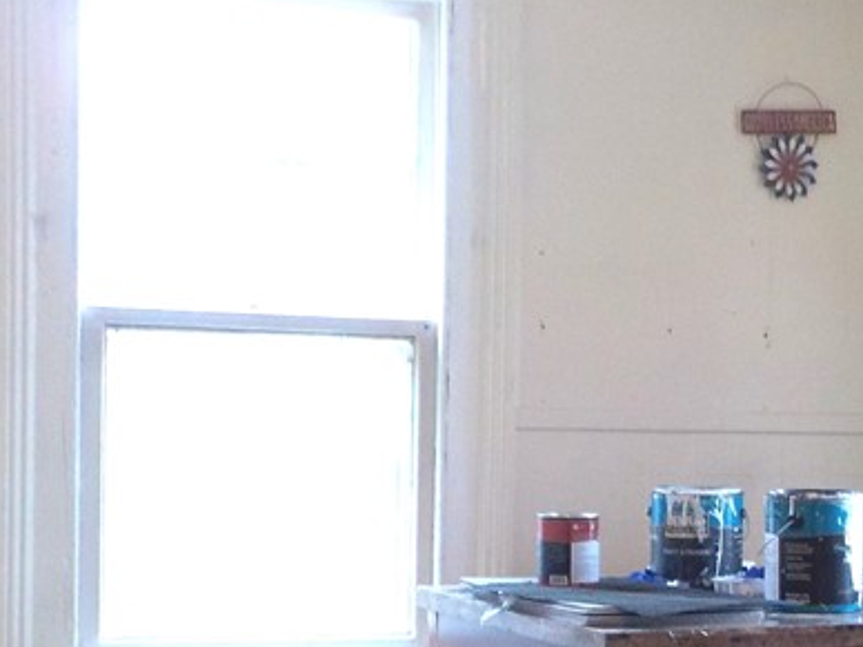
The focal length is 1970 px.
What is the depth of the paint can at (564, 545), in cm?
354.4
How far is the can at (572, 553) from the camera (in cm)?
354.4
